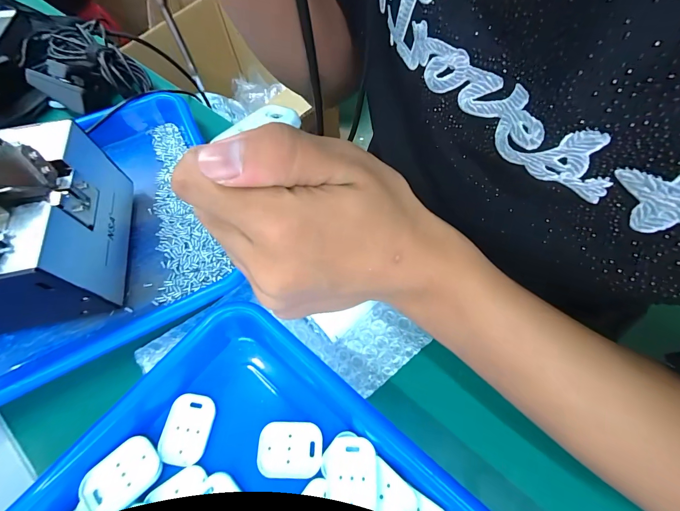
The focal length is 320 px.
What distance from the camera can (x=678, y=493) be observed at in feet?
0.424

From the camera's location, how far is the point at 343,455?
19.7 centimetres

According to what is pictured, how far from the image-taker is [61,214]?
203mm

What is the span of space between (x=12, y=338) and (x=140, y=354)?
0.337ft

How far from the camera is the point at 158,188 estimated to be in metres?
0.300

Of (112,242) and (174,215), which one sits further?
(174,215)

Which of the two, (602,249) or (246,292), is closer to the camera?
(602,249)

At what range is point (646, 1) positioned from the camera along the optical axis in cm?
8.7

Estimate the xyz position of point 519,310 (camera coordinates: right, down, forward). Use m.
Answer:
(0.085, 0.026, 0.153)

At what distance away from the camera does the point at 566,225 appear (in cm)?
16.9

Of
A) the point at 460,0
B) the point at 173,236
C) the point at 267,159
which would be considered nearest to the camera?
the point at 267,159

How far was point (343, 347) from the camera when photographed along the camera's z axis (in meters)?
0.235

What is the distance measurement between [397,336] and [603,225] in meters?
0.139

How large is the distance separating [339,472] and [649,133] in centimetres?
21.7

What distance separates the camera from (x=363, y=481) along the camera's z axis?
0.186 m

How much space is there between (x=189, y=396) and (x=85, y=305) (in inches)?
3.81

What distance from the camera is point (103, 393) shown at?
240 millimetres

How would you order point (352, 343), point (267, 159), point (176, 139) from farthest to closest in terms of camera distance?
point (176, 139) → point (352, 343) → point (267, 159)

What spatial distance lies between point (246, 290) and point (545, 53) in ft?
0.734

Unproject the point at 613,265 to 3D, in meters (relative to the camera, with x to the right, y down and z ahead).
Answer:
(0.128, 0.005, 0.151)

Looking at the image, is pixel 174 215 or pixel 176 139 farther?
pixel 176 139

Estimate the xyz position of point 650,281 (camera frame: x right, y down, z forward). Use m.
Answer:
(0.134, 0.011, 0.139)

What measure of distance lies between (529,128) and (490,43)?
4.0cm
